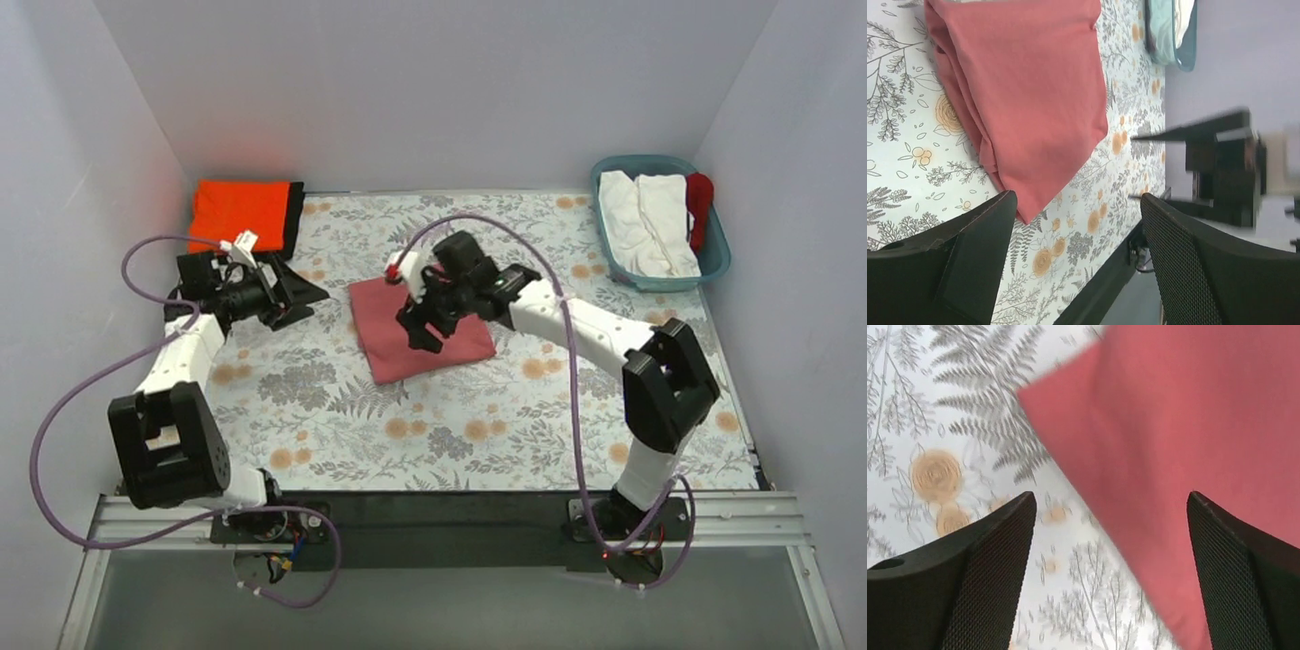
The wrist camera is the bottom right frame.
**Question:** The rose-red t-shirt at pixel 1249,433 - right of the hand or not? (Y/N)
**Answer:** Y

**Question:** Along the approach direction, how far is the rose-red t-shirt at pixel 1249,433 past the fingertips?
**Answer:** About 8.7 centimetres

